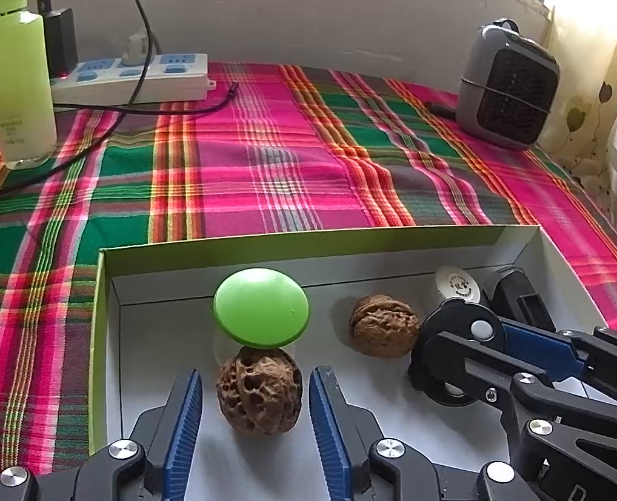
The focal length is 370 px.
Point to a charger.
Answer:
(60, 43)

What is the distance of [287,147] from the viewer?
266mm

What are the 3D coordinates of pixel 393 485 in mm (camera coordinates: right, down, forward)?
(20, 48, 66)

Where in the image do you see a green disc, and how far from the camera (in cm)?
(260, 306), 12.4 cm

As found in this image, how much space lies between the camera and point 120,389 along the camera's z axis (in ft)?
0.392

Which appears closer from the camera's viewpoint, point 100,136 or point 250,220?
point 250,220

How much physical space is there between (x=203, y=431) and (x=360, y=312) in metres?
0.075

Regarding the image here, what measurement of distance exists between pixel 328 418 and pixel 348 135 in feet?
0.846

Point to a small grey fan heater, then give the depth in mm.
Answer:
[505, 83], 327 mm

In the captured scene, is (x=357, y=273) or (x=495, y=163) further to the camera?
(x=495, y=163)

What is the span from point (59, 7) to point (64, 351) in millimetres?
470

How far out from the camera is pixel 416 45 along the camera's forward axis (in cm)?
50.9

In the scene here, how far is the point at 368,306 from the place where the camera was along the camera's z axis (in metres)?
0.146

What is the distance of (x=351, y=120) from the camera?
327mm

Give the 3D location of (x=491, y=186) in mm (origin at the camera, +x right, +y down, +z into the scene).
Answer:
(163, -58, 301)

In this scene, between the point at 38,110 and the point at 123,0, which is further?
the point at 123,0

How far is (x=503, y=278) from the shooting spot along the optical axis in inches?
7.20

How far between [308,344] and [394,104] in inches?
12.85

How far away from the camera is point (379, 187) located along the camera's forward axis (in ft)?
0.814

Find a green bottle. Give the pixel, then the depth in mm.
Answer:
(16,71), 159 mm

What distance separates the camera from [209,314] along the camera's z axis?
0.152 metres

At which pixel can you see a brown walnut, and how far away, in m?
(260, 397), 0.108 m
